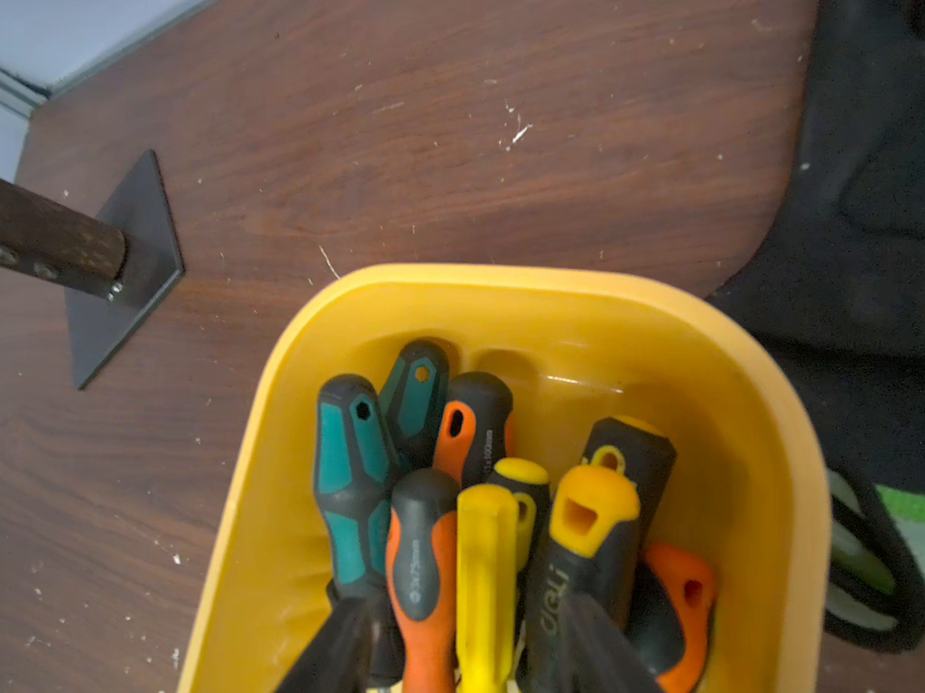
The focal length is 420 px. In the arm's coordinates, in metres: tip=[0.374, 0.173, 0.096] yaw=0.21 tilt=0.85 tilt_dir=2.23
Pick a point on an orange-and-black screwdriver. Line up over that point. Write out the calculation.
Orange-and-black screwdriver: pixel (421, 553)
Spot straight below the gripper: (516, 599)
Error right in the picture: about -0.025 m
Error up in the picture: about 0.011 m
Picture right, in the arm's axes = (cos(yaw), sin(yaw)) = (cos(0.21), sin(0.21)) = (0.978, 0.208)
Picture up, in the arm's axes = (-sin(yaw), cos(yaw)) = (-0.208, 0.978)
Move = error right * picture right + error up * picture up = -0.025 * (0.978, 0.208) + 0.011 * (-0.208, 0.978) = (-0.027, 0.006) m
New position = tip + move = (0.374, 0.173) + (-0.027, 0.006) = (0.347, 0.179) m
Distance to move = sqrt((-0.027)^2 + 0.006^2) = 0.028 m
Lined up already (within 0.02 m)? 0.028 >= 0.02, so no
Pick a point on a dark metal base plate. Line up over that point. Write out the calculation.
Dark metal base plate: pixel (105, 321)
Spot straight below the gripper: (516, 599)
Error right in the picture: about -0.360 m
Error up in the picture: about 0.164 m
Picture right, in the arm's axes = (cos(yaw), sin(yaw)) = (cos(0.21), sin(0.21)) = (0.978, 0.208)
Picture up, in the arm's axes = (-sin(yaw), cos(yaw)) = (-0.208, 0.978)
Move = error right * picture right + error up * picture up = -0.360 * (0.978, 0.208) + 0.164 * (-0.208, 0.978) = (-0.386, 0.086) m
New position = tip + move = (0.374, 0.173) + (-0.386, 0.086) = (-0.012, 0.259) m
Distance to move = sqrt((-0.386)^2 + 0.086^2) = 0.395 m
Lined up already (within 0.02 m)? 0.395 >= 0.02, so no
